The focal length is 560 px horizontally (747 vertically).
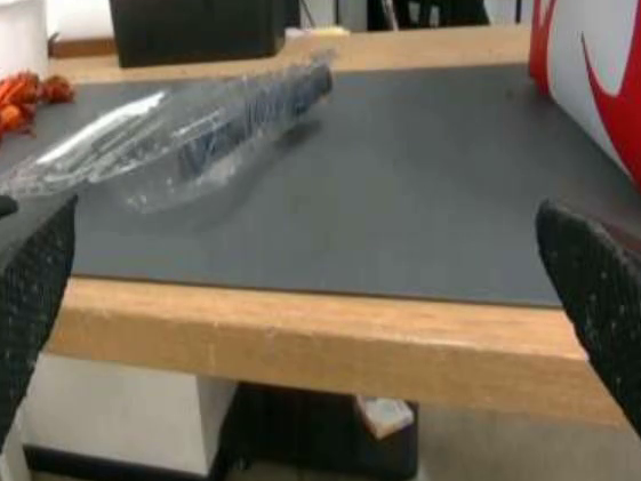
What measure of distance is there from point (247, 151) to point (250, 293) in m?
0.14

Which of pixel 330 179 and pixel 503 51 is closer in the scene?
pixel 330 179

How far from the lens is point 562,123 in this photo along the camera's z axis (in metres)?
0.42

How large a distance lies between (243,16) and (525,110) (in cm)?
39.6

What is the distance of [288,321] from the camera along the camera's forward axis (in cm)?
23.3

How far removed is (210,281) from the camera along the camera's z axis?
259mm

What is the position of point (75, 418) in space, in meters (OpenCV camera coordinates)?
(-0.558, 0.306, 1.232)

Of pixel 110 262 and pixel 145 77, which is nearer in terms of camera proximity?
pixel 110 262

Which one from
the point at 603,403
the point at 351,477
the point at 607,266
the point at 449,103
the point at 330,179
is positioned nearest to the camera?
the point at 607,266

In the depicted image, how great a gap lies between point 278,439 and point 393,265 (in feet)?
3.52

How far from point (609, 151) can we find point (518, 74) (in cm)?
22.6

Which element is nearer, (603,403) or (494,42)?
(603,403)

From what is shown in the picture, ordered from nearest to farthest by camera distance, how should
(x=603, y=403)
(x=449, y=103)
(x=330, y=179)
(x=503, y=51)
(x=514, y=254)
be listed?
(x=603, y=403), (x=514, y=254), (x=330, y=179), (x=449, y=103), (x=503, y=51)

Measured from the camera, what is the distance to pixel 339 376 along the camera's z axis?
0.755 ft

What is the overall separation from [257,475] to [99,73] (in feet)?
2.62

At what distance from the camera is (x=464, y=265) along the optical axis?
0.853ft

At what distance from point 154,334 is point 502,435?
1.25 meters

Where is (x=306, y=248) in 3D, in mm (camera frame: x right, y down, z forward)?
(-7, 3, 280)

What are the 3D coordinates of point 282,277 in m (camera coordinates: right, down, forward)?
(-0.018, 0.013, 0.260)

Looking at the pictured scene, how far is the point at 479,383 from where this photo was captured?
218mm

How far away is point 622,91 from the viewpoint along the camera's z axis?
1.007 feet

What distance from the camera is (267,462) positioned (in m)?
1.29

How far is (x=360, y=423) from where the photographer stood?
1300 millimetres
